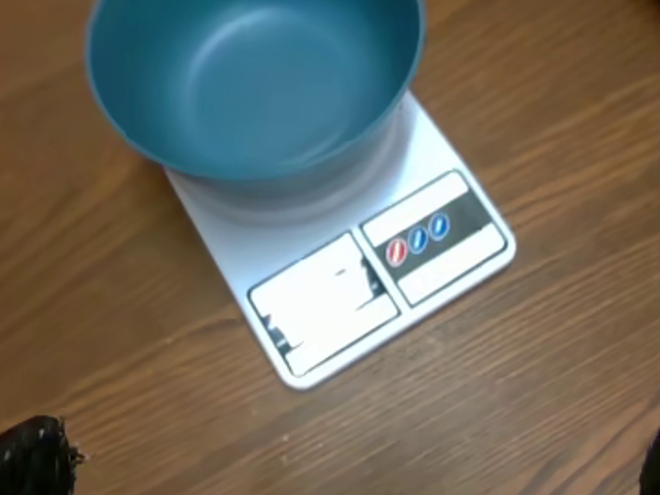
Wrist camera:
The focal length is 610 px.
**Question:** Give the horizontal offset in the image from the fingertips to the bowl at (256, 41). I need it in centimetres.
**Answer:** 6.5 cm to the left.

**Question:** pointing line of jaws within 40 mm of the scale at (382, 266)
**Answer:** No.

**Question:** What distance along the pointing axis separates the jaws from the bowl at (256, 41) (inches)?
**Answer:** 12.0 in.

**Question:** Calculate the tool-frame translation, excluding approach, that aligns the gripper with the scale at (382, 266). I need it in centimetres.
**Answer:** 1.0 cm to the right, 9.0 cm down.

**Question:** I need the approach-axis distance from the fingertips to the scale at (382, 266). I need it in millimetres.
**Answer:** 225 mm.

